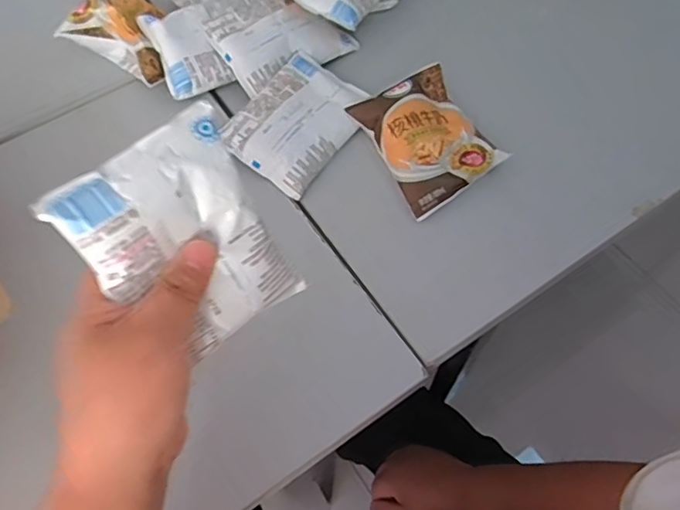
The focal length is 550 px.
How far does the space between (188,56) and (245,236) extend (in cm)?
29.5

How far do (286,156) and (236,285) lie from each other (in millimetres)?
203

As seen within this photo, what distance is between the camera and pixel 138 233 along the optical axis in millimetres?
262

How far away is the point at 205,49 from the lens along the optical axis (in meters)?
0.525

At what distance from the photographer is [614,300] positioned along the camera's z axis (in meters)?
1.721

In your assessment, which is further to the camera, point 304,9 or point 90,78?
point 90,78

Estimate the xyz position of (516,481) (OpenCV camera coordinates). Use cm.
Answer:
(16.9, 21.8, 52.5)

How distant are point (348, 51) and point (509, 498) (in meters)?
0.468

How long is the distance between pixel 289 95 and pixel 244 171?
8.5 centimetres

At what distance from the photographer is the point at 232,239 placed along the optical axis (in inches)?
11.62

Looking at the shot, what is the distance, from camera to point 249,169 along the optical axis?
0.484 m

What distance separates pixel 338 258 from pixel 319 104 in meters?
0.150

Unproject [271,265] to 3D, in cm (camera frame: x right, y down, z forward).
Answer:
(-3.9, 0.6, 31.3)

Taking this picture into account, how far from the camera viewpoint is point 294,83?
20.05 inches

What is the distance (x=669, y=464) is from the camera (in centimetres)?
37.4

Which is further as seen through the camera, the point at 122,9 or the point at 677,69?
the point at 677,69

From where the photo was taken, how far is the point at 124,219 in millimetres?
257

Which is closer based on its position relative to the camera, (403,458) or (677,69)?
(403,458)

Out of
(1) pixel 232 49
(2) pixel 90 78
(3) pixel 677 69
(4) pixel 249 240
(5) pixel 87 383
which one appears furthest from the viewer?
(3) pixel 677 69

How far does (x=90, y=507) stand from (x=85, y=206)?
13.3 centimetres

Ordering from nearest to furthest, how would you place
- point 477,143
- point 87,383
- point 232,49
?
point 87,383, point 477,143, point 232,49

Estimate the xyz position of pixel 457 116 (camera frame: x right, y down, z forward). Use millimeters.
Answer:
(106, -125, 494)

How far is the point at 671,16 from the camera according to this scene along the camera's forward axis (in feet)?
3.378
